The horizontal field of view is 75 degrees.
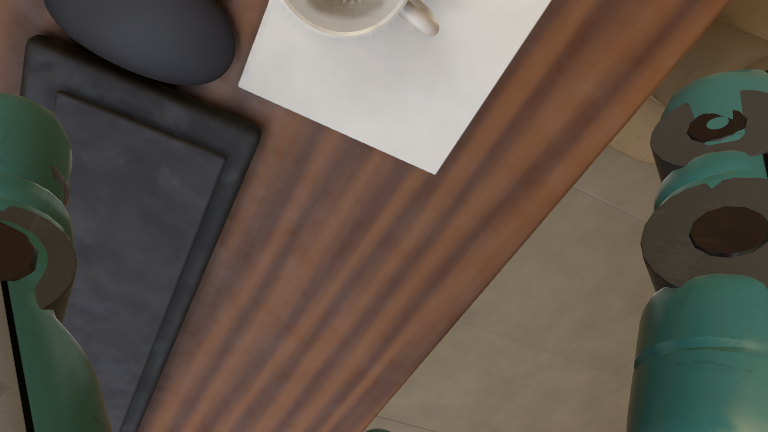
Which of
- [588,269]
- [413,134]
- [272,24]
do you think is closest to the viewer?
[272,24]

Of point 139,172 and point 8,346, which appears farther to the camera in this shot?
point 139,172

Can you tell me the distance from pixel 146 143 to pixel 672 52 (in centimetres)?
46.0

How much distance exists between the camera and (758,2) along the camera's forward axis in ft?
2.88

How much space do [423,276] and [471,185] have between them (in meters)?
0.13

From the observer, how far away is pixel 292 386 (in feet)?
2.21

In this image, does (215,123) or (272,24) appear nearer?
(272,24)

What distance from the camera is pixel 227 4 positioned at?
39.2cm

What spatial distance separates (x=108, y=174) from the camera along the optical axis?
44.1 centimetres

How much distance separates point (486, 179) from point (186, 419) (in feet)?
1.78

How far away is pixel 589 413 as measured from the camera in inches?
80.61

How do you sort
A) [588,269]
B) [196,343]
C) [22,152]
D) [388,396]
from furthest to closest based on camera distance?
[588,269], [388,396], [196,343], [22,152]

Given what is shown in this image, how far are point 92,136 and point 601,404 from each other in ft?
6.96

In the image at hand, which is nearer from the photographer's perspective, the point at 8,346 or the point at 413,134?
the point at 8,346

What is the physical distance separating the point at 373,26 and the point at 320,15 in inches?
1.67

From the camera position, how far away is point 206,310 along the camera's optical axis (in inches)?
22.99

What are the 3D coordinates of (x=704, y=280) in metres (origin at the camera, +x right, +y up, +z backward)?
(0.043, -0.009, -0.066)

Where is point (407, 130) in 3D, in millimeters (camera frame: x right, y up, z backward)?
(22, 79, -458)

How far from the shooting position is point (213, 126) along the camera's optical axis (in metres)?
0.43

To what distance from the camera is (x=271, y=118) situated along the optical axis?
0.45 m

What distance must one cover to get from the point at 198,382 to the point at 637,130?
0.93m

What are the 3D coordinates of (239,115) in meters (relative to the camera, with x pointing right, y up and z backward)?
(-0.130, 0.090, -0.446)

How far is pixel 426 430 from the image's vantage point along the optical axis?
206.5cm
